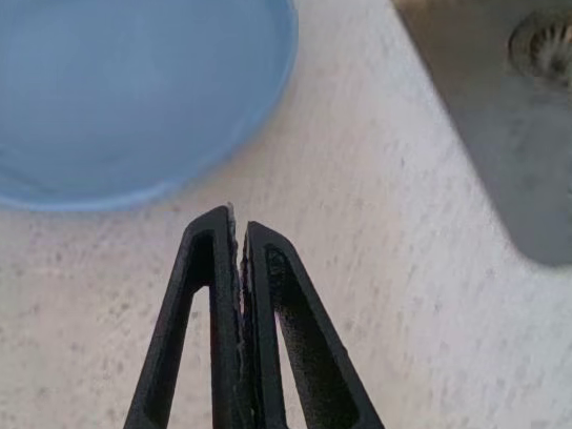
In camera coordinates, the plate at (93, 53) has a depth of 352 millimetres.
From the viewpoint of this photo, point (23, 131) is 320 millimetres away.
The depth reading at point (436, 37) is 694 millimetres.
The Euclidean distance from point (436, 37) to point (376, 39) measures 342 millimetres.
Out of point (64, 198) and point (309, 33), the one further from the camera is point (309, 33).
